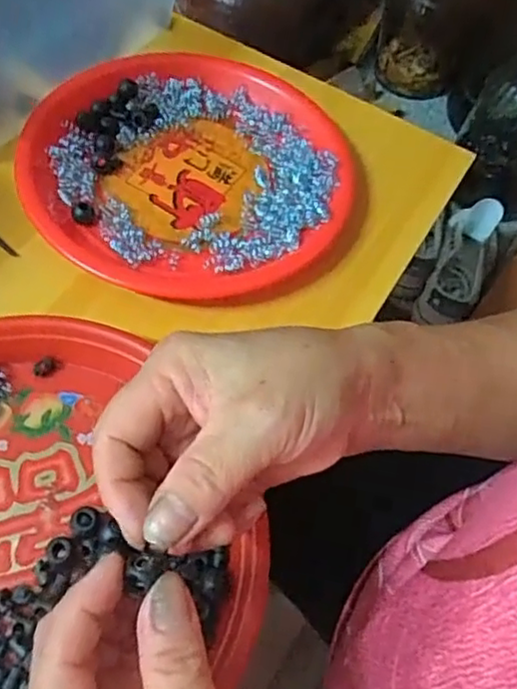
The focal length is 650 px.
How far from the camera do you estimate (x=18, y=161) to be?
421mm

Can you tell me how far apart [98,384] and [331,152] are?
24.0cm

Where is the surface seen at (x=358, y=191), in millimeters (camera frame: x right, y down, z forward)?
(70, -111, 470)

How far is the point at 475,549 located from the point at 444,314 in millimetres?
723

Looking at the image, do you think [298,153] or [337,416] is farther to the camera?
[298,153]

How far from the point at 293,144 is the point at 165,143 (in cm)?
9.6

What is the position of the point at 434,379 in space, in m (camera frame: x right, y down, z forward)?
(0.074, 0.014, 0.289)

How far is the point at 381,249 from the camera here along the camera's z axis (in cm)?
47.7

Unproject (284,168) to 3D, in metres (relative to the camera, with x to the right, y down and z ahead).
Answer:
(0.017, -0.129, 0.472)

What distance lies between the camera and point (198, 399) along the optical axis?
24.1 cm

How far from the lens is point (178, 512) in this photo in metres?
0.223

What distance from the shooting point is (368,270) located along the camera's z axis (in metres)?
0.459

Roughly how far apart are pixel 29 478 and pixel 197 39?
1.402ft

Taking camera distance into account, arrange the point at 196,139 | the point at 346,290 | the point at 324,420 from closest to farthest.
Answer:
1. the point at 324,420
2. the point at 346,290
3. the point at 196,139

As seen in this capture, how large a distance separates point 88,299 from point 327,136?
8.69 inches

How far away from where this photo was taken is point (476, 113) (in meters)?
1.050

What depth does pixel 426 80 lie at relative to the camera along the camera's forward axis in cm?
128.4

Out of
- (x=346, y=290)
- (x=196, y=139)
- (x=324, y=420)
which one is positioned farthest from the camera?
(x=196, y=139)

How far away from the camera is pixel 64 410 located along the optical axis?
364mm

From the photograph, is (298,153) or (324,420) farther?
(298,153)

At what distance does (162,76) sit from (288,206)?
157 mm

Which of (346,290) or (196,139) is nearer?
(346,290)

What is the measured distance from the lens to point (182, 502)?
22.3cm
